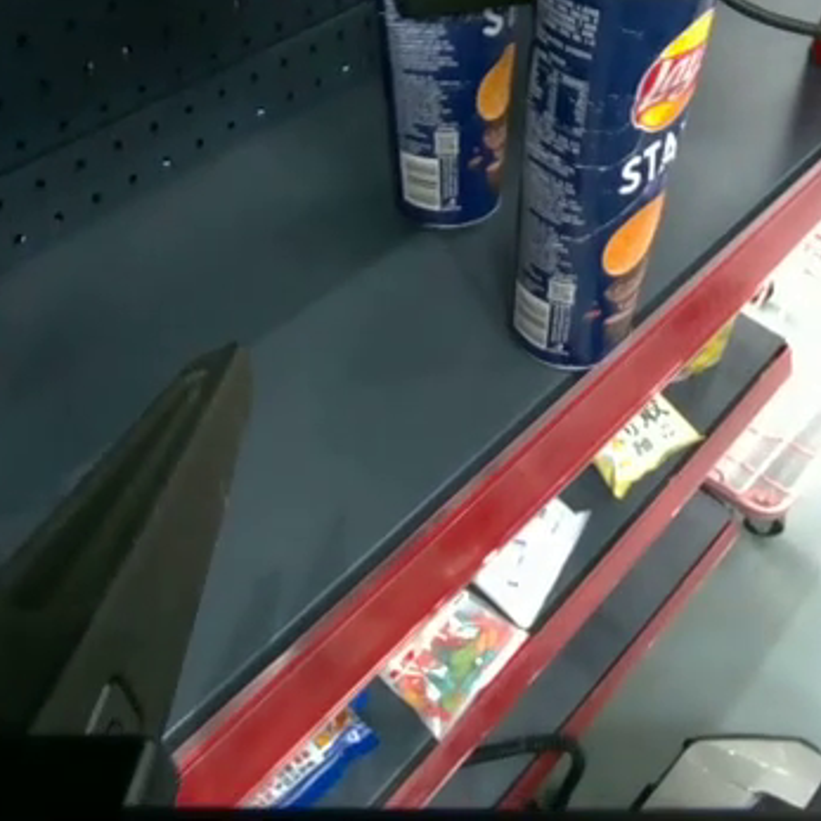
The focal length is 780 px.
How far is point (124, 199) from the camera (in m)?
0.48
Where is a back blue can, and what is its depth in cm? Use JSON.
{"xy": [443, 100], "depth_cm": 42.1}
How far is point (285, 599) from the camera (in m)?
0.33
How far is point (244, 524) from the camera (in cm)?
35.4
